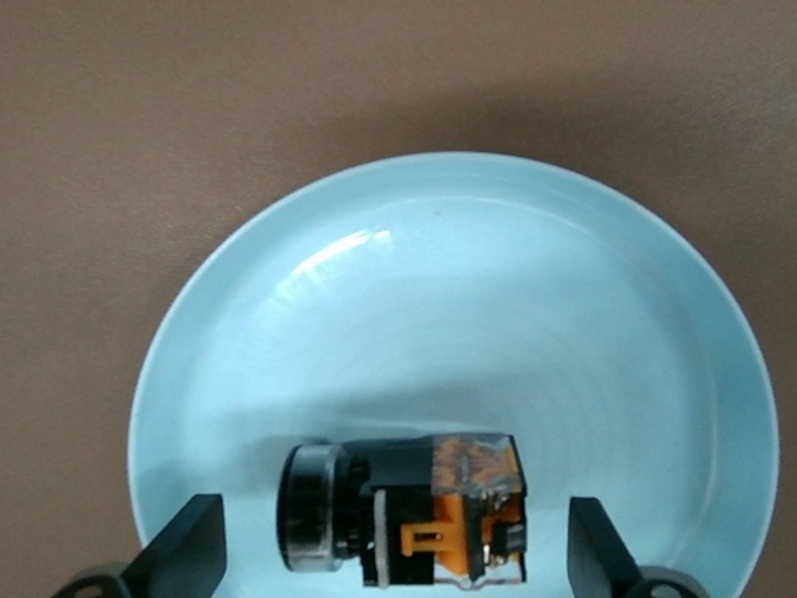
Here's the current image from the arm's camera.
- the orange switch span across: 4.0 cm.
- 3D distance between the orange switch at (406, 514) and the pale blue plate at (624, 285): 8.8 cm.
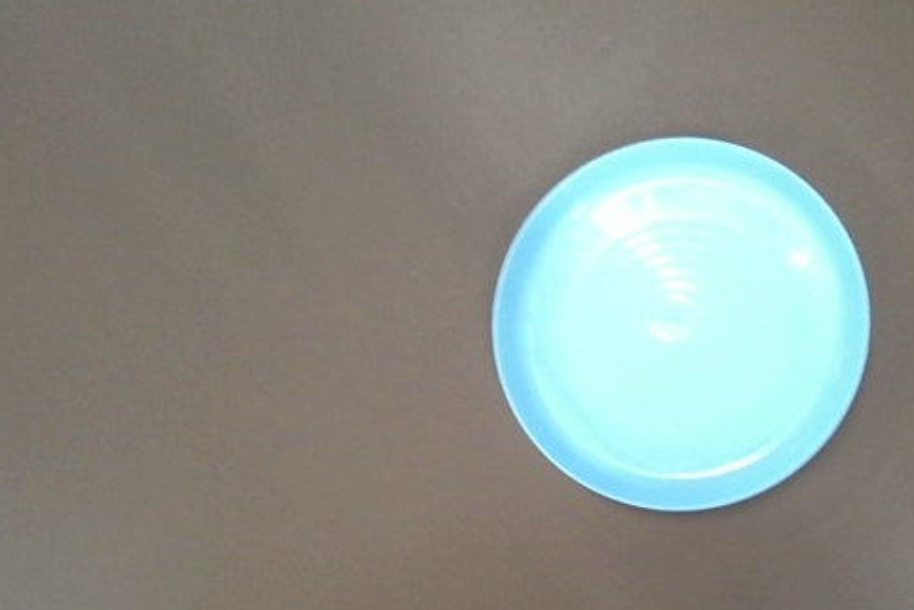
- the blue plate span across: 18.7 cm.
